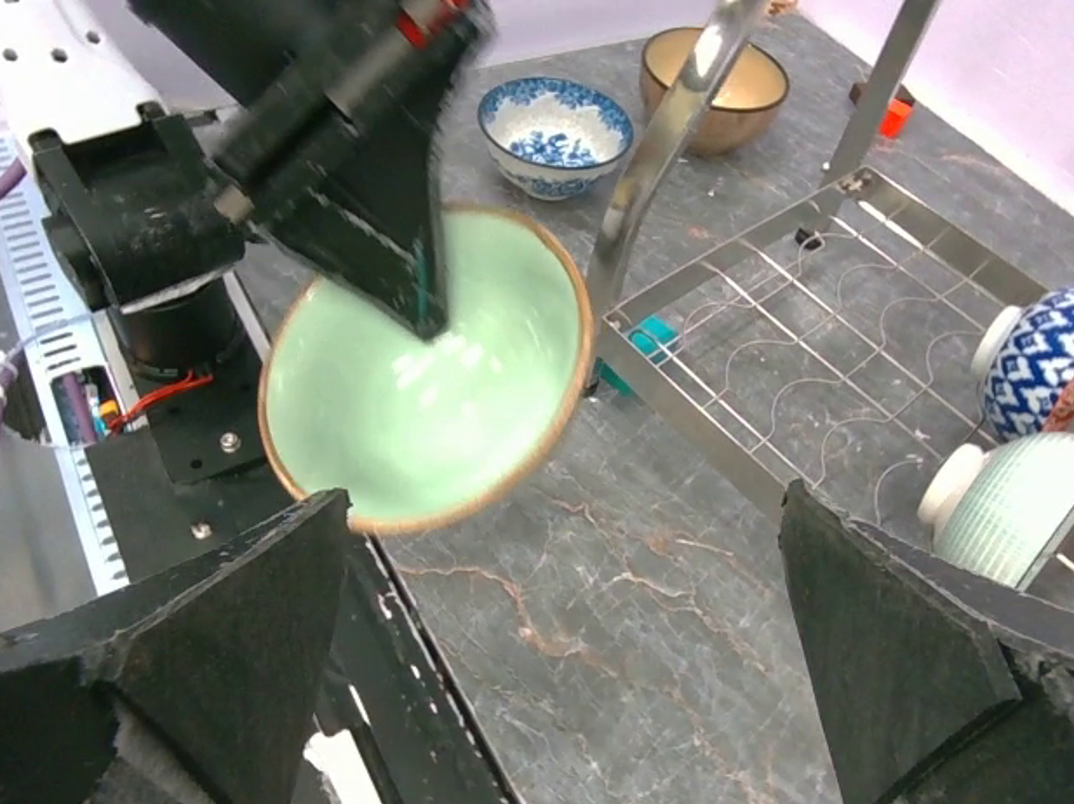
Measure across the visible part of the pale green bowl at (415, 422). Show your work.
Physical size ≈ 11.7 cm
Opposite edges: (271, 466), (583, 289)
Apparent size = sqrt((583 - 271)^2 + (466 - 289)^2) = 359 px
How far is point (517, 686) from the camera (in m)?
0.37
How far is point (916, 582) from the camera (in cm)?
9.4
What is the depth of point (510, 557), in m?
0.41
